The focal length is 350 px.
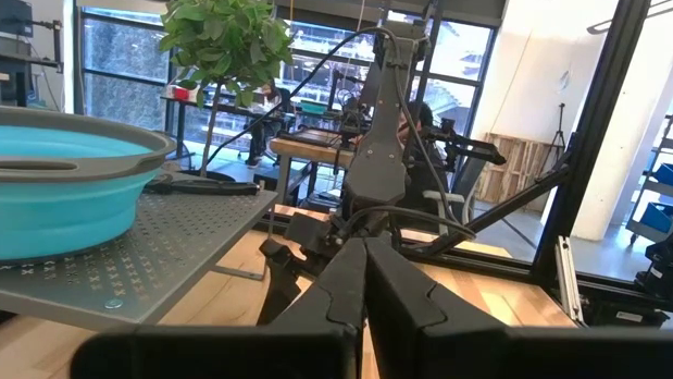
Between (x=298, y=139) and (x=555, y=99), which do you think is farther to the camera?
(x=555, y=99)

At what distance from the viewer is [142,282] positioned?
238 millimetres

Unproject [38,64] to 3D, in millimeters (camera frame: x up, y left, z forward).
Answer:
(1279, 3061, 3585)

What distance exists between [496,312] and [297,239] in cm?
37.4

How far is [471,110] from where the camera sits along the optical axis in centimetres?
444.7

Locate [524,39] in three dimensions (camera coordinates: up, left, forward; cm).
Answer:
(175.1, -220.2, 410.3)

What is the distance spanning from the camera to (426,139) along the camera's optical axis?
200.2cm

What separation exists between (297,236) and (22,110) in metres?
0.284

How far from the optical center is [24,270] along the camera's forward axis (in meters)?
0.226

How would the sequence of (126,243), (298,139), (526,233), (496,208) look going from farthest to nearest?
(526,233)
(298,139)
(496,208)
(126,243)

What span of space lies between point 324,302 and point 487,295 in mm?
620

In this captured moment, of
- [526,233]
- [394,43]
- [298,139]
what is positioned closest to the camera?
[394,43]

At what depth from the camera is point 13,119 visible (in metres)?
0.319

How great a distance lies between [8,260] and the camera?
0.725 ft

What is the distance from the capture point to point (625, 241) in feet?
12.569

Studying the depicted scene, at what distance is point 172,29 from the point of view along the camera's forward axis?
1.731 feet

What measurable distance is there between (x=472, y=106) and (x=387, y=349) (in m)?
4.801

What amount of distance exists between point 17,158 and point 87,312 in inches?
3.61

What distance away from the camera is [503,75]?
422.8cm

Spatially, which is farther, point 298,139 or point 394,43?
point 298,139

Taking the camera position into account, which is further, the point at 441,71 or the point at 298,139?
the point at 441,71

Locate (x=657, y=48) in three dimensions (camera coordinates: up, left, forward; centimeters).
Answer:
(134.2, -305.6, 334.0)

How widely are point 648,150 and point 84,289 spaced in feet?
15.700
